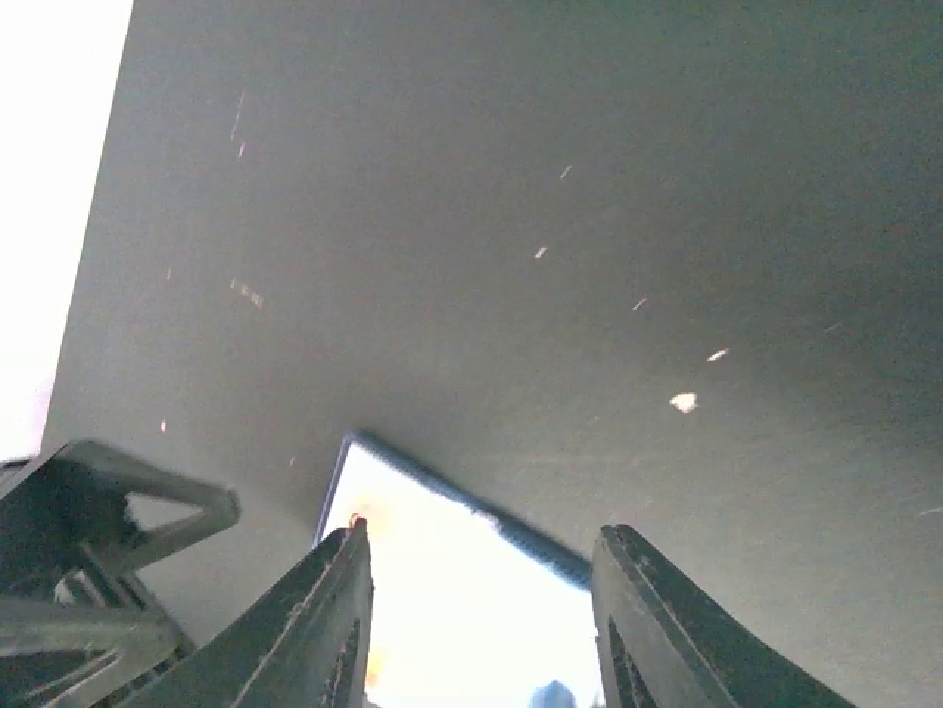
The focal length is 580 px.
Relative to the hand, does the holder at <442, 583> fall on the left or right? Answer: From what I can see, left.
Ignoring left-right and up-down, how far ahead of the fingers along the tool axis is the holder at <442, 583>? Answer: The holder at <442, 583>: 95 millimeters.
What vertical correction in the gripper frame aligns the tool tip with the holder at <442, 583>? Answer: It's 110 millimeters down in the gripper's frame.
